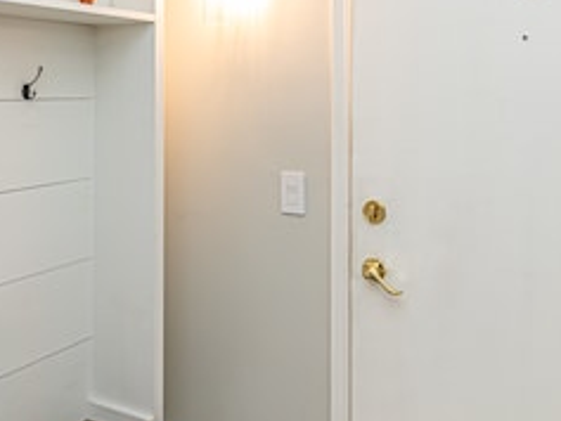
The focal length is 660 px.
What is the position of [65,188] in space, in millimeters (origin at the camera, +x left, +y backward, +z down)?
(631, -1912, -72)

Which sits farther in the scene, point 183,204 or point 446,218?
point 183,204

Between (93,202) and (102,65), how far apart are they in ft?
1.37

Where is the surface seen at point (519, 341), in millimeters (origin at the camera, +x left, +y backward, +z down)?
(-584, -1732, 311)

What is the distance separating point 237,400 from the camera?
2.17m

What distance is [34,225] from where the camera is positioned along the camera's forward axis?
1.83 meters

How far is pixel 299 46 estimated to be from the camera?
6.21 ft

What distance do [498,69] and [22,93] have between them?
124cm

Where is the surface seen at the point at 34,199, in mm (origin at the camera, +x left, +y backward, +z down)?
(685, -1820, -36)

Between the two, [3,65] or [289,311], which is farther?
[289,311]

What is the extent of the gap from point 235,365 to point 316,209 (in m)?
0.58

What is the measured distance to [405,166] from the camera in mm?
1794

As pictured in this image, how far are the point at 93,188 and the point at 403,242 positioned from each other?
3.04ft

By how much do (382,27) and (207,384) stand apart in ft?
4.10

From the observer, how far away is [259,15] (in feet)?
6.35

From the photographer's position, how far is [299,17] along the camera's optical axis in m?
1.88

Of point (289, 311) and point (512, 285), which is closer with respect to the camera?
point (512, 285)

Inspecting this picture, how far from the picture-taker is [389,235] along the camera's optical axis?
6.07ft

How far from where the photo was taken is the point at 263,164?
79.0 inches

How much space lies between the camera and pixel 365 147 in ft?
6.04

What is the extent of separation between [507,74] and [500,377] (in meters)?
0.76
